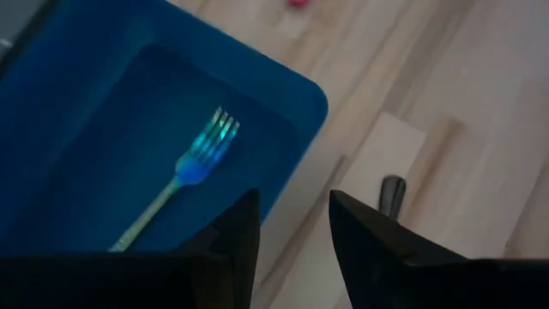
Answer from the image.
Is the gripper currently to the right of the iridescent fork, so that it must move left?
Options: No | Yes
Yes

the depth at the iridescent fork?
Options: 1.8 inches | 5.1 inches | 8.6 inches | 3.0 inches
8.6 inches

